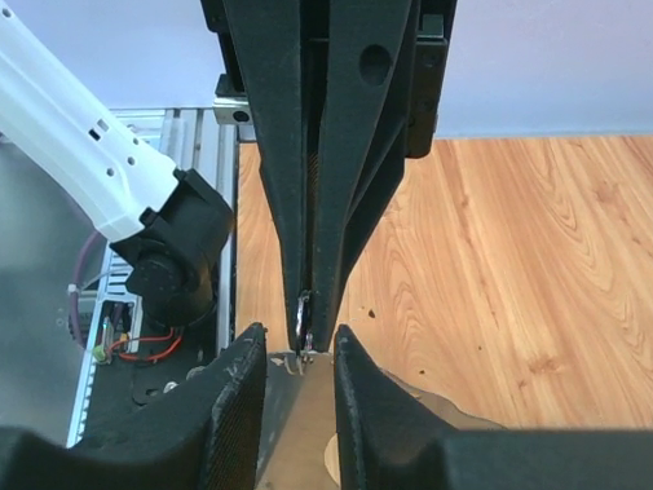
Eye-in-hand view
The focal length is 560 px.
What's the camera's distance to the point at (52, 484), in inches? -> 1.6 in
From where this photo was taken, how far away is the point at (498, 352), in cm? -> 51.5 cm
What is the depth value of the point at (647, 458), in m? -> 0.032 m
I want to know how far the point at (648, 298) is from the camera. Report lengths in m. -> 0.563 m
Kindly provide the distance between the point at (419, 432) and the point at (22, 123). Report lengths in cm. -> 37.0 cm
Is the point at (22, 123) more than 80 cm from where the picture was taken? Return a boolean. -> false
